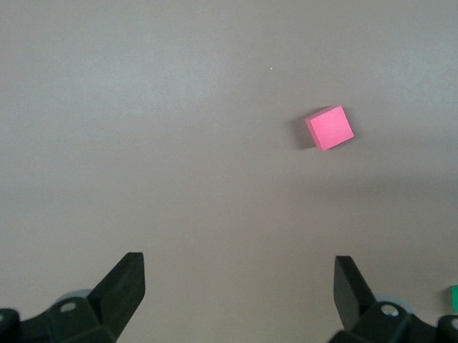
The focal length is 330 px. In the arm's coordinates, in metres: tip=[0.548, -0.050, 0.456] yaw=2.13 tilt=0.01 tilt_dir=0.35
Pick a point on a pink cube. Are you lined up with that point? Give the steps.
Pink cube: at (330, 128)
Spot straight below the gripper: (255, 159)
Offset right in the image ≈ 0.131 m
Offset up in the image ≈ 0.059 m
Image right, in the arm's axes = (cos(yaw), sin(yaw)) = (cos(2.13), sin(2.13)) = (-0.531, 0.848)
Image up, in the arm's axes = (-sin(yaw), cos(yaw)) = (-0.848, -0.531)
Move = offset right × image right + offset up × image up = 0.131 × (-0.531, 0.848) + 0.059 × (-0.848, -0.531) = (-0.120, 0.080) m
Goal = tip + move = (0.548, -0.050) + (-0.120, 0.080) = (0.428, 0.030) m
Length of the move = √((-0.120)² + 0.080²) = 0.144 m
Lined up (within 0.02 m)? 0.144 ≥ 0.02, so no
